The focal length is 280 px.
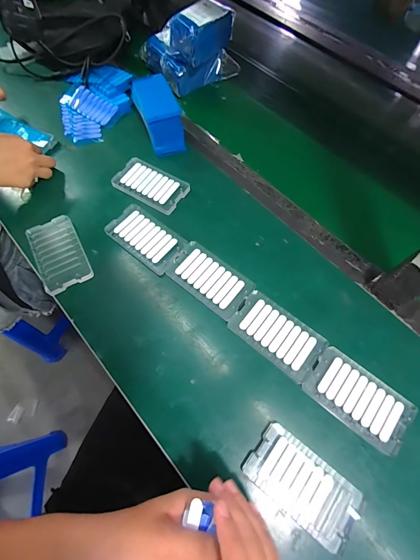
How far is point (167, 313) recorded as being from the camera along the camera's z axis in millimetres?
402

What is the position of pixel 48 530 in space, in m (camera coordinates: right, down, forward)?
(-0.145, 0.225, 0.254)

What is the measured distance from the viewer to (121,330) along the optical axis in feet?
1.298

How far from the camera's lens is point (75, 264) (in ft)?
1.388

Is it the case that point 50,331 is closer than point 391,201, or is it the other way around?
point 391,201

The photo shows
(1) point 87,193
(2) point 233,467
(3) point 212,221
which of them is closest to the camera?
(2) point 233,467

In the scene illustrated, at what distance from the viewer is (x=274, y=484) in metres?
0.317

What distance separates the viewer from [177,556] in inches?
8.91

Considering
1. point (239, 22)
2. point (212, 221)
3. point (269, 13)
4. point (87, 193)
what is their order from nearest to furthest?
point (212, 221), point (87, 193), point (269, 13), point (239, 22)

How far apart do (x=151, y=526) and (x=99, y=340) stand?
222mm

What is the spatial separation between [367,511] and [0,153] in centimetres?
67.4

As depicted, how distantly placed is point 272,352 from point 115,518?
0.236 meters

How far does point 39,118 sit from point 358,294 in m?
0.677

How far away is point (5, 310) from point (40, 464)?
0.471 metres

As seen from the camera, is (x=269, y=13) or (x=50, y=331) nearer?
(x=269, y=13)

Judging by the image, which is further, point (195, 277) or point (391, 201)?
point (391, 201)

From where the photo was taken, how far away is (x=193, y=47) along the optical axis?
1.688 feet

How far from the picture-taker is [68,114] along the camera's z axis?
561 mm

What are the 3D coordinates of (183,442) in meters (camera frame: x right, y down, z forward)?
(-0.032, 0.195, 0.340)

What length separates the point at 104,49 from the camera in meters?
0.588

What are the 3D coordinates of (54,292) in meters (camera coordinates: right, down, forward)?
(-0.226, 0.018, 0.409)

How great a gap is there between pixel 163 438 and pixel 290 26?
3.227 feet

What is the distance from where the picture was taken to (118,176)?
49.1 centimetres
